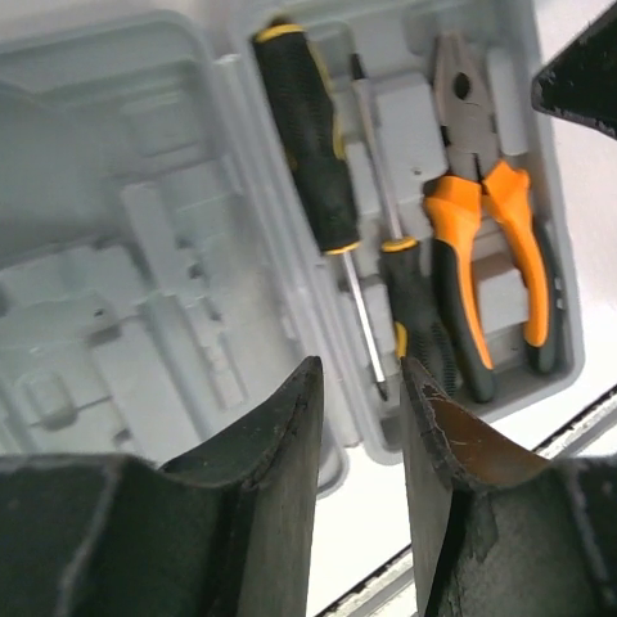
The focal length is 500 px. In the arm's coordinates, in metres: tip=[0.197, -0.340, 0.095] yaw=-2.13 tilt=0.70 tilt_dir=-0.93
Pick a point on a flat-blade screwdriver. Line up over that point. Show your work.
Flat-blade screwdriver: at (293, 71)
Spot straight below the gripper: (317, 321)
Error right in the image ≈ -0.007 m
Error up in the image ≈ 0.094 m
Image right, in the arm's axes = (cos(yaw), sin(yaw)) = (cos(-2.13), sin(-2.13)) = (-0.531, -0.848)
Image up, in the arm's axes = (-sin(yaw), cos(yaw)) = (0.848, -0.531)
Move = error right × image right + error up × image up = -0.007 × (-0.531, -0.848) + 0.094 × (0.848, -0.531) = (0.083, -0.044) m
Target = tip + move = (0.197, -0.340) + (0.083, -0.044) = (0.280, -0.384) m
Distance to move = √(0.083² + (-0.044)²) = 0.094 m
Already lined up (within 0.02 m)? 0.094 ≥ 0.02, so no
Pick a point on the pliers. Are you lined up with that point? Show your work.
Pliers: at (480, 179)
Spot straight below the gripper: (317, 321)
Error right in the image ≈ 0.073 m
Error up in the image ≈ 0.057 m
Image right, in the arm's axes = (cos(yaw), sin(yaw)) = (cos(-2.13), sin(-2.13)) = (-0.531, -0.848)
Image up, in the arm's axes = (-sin(yaw), cos(yaw)) = (0.848, -0.531)
Move = error right × image right + error up × image up = 0.073 × (-0.531, -0.848) + 0.057 × (0.848, -0.531) = (0.010, -0.092) m
Target = tip + move = (0.197, -0.340) + (0.010, -0.092) = (0.207, -0.432) m
Distance to move = √(0.010² + (-0.092)²) = 0.093 m
Lined up (within 0.02 m)? 0.093 ≥ 0.02, so no
